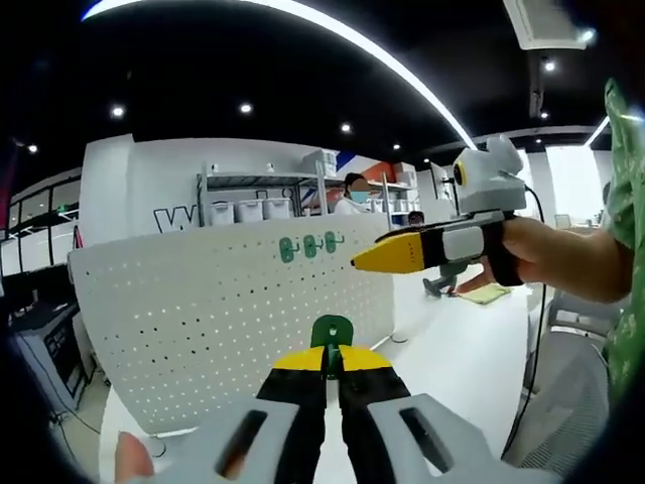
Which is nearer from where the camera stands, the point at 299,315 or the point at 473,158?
the point at 473,158

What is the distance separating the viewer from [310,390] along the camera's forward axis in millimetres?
65

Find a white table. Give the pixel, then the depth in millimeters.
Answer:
(455, 373), 355 millimeters

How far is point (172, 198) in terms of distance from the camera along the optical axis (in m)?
2.06

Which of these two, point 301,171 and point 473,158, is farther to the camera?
point 301,171

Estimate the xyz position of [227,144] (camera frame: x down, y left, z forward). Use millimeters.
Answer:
(-1434, 1407, 2505)

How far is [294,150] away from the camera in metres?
3.22

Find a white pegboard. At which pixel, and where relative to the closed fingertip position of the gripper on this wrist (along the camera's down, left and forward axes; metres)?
(217, 303), offset (0.038, 0.173, 0.174)

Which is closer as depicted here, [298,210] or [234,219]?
[234,219]

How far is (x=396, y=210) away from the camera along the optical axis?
13.175 feet

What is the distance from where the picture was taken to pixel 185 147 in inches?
83.45

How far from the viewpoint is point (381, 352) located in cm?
52.1

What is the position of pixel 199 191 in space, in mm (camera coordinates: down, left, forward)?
(-708, 1627, 2280)

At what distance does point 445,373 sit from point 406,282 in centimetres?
78.1

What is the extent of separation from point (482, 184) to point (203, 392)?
489 millimetres

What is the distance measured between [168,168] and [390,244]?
292.8cm

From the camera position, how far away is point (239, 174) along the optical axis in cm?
208.1

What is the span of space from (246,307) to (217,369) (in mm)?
130

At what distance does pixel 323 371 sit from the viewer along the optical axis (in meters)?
0.09
